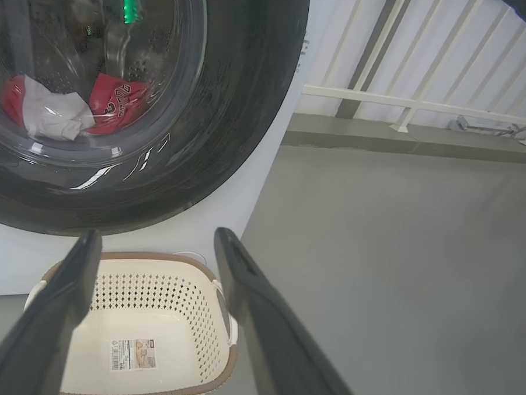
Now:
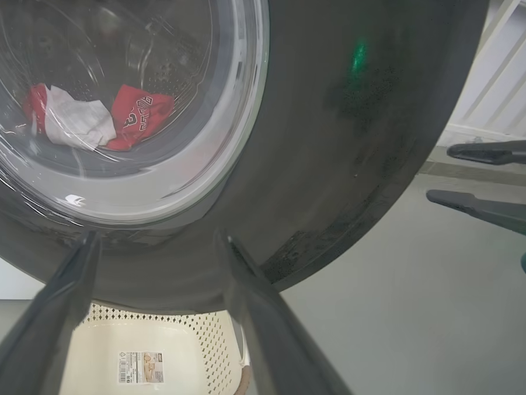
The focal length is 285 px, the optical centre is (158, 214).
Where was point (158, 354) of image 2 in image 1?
[150, 340]
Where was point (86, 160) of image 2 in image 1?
[65, 151]
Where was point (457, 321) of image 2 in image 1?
[442, 294]
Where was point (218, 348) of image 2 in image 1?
[207, 331]
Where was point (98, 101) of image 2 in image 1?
[75, 94]
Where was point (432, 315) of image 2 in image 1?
[417, 290]
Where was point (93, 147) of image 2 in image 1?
[72, 137]
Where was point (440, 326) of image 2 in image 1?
[425, 300]
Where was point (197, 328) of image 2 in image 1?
[187, 313]
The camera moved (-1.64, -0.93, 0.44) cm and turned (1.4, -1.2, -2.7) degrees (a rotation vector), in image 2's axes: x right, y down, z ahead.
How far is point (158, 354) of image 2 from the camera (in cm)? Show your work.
In image 1: (150, 340)
Lens distortion: small
Corrected for the turn = (150, 340) rotated by (-1.4, 1.2, 2.7) degrees = (150, 348)
Disparity in x = 150 - 158 = -8 px, too small to triangulate
Depth ~ 53.9 cm
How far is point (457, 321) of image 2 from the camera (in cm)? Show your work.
In image 1: (442, 294)
Lens distortion: too large to triangulate
Depth ~ 70.8 cm
